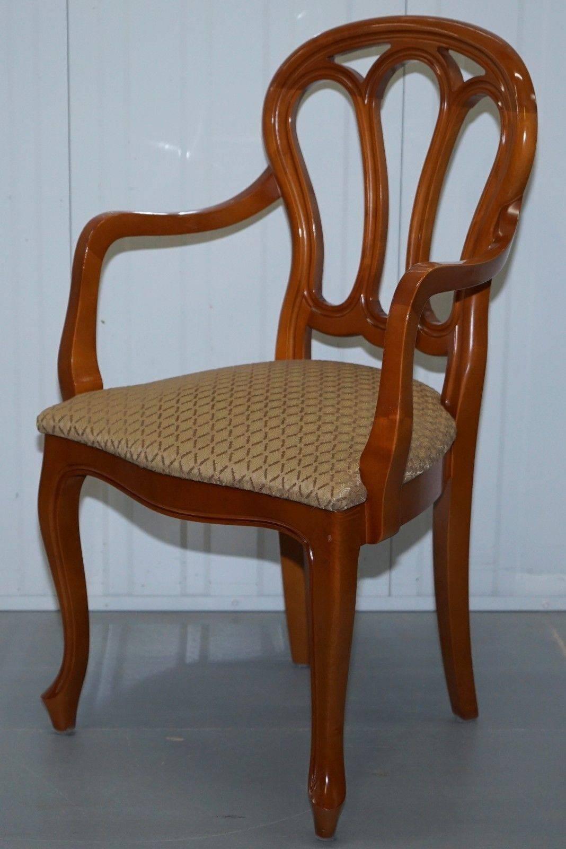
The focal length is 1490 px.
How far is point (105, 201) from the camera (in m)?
2.679
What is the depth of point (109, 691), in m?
2.434
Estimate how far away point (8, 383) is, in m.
2.747
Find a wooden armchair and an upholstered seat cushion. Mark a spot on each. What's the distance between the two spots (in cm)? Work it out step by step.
Wooden armchair: at (299, 403), depth ≈ 202.1 cm
Upholstered seat cushion: at (254, 428), depth ≈ 197.2 cm
Gap across the image ≈ 6.8 cm
Depth gap = 202.1 - 197.2 = 4.9 cm
Total distance = sqrt(gap across the image^2 + depth gap^2) = sqrt(6.8^2 + 4.9^2) = 8.4 cm
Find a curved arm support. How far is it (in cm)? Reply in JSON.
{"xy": [401, 379], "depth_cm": 189.0}
